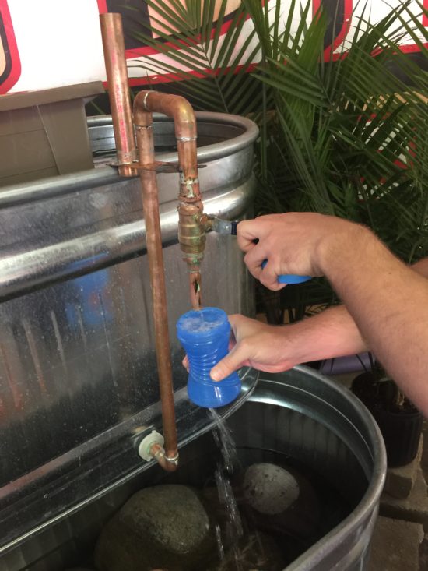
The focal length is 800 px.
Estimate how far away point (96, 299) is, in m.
1.16
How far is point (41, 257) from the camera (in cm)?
107.9
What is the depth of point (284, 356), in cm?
130.6
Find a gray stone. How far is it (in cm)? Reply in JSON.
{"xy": [278, 500], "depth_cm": 145.1}
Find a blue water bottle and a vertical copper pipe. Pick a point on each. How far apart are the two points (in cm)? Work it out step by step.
Blue water bottle: pixel (206, 355), depth ≈ 111.0 cm
Vertical copper pipe: pixel (157, 287), depth ≈ 112.2 cm
Gap in the image plane ≈ 11.6 cm
Depth gap = 112.2 - 111.0 = 1.2 cm
Straight-line distance = sqrt(gap in the image plane^2 + depth gap^2) = sqrt(11.6^2 + 1.2^2) = 11.7 cm
